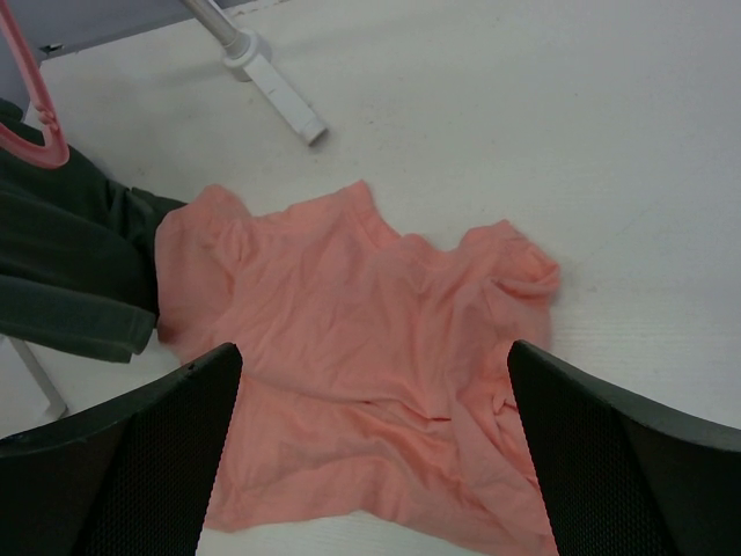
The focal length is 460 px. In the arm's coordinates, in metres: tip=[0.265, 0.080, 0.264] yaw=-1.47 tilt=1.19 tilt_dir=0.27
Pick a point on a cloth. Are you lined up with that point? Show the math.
Cloth: pixel (374, 336)
Going straight down, the gripper lands at: (489, 382)
Offset right in the picture ≈ -0.095 m
Offset up in the picture ≈ 0.042 m
Picture right, in the arm's axes = (cos(yaw), sin(yaw)) = (cos(-1.47), sin(-1.47)) = (0.101, -0.995)
Picture up, in the arm's axes = (-sin(yaw), cos(yaw)) = (0.995, 0.101)
Move = offset right * picture right + offset up * picture up = -0.095 * (0.101, -0.995) + 0.042 * (0.995, 0.101) = (0.032, 0.099) m
Goal = tip + move = (0.265, 0.080) + (0.032, 0.099) = (0.297, 0.179) m
Length of the move = sqrt(0.032^2 + 0.099^2) = 0.104 m
Lined up (within 0.02 m)? 0.104 >= 0.02, so no
